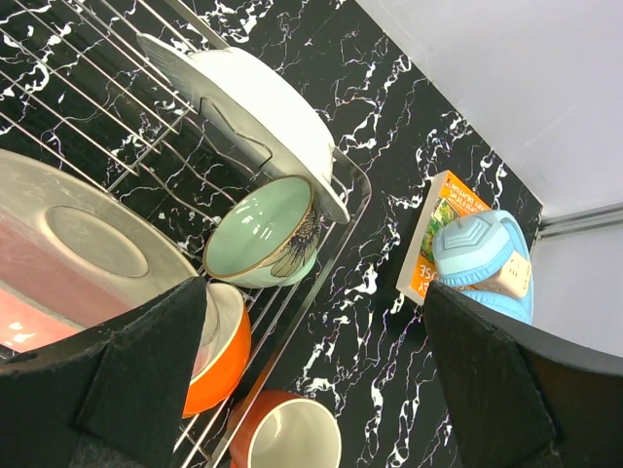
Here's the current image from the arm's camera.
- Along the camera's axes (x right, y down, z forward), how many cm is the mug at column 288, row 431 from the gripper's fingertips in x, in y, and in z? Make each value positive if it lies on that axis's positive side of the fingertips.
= (-2.5, 17.6, 23.5)
